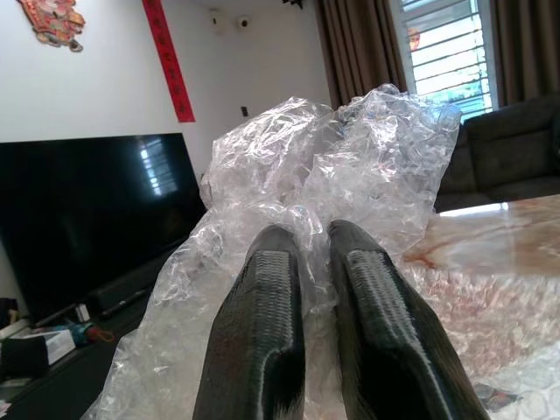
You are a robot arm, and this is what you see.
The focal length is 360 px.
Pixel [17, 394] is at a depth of 833 mm.
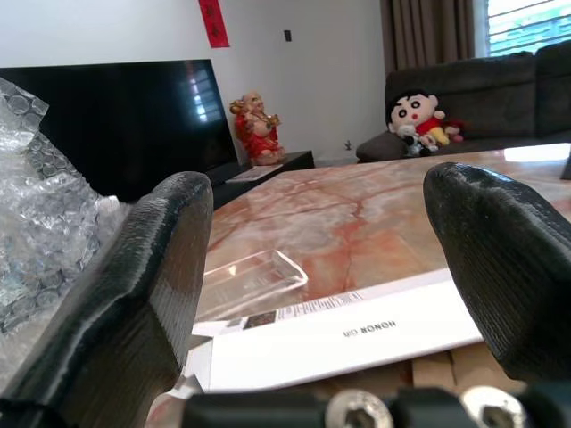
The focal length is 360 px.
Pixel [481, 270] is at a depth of 75 mm.
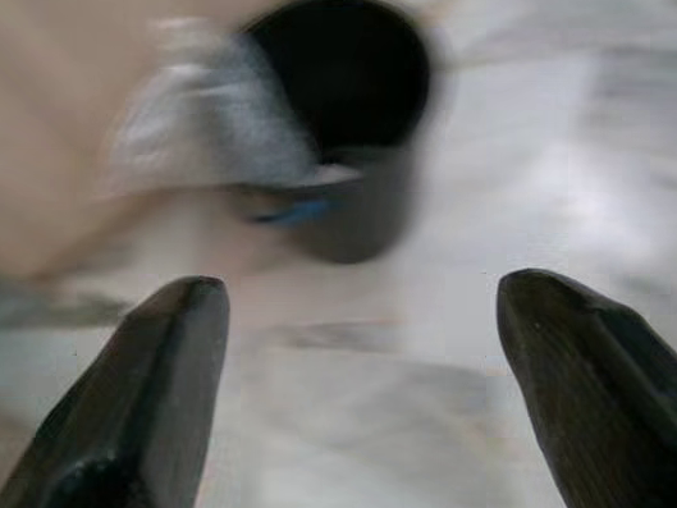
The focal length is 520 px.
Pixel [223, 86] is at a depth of 580 mm.
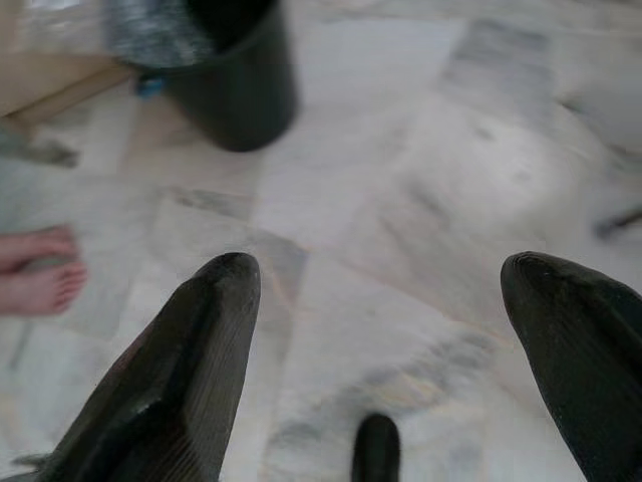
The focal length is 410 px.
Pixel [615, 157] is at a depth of 786 mm.
